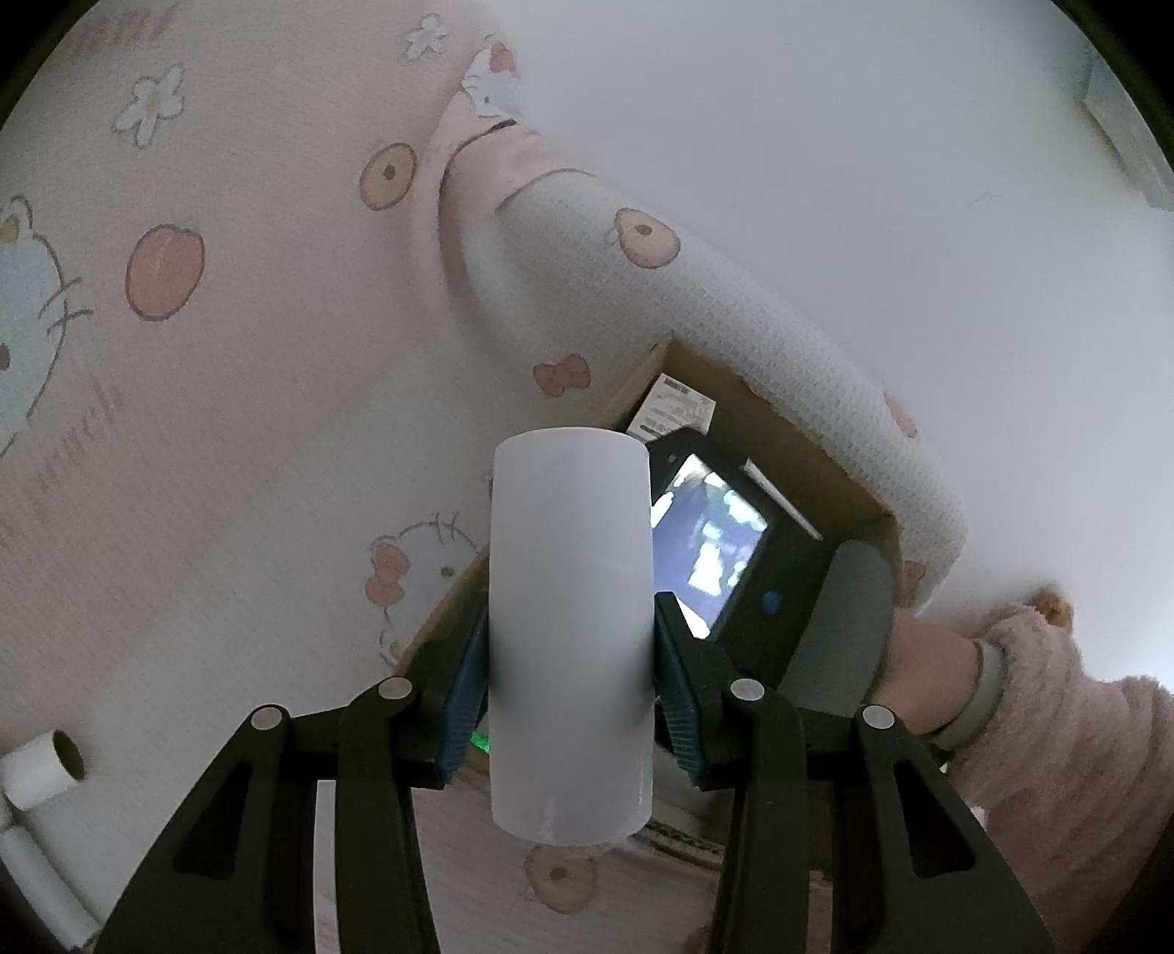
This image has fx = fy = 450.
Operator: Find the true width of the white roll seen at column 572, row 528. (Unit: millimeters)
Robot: 39 millimeters
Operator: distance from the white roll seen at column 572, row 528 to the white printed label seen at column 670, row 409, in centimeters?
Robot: 21.3 centimeters
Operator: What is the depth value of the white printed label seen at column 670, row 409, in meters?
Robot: 0.298 meters
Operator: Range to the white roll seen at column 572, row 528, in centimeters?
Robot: 10.4 centimeters
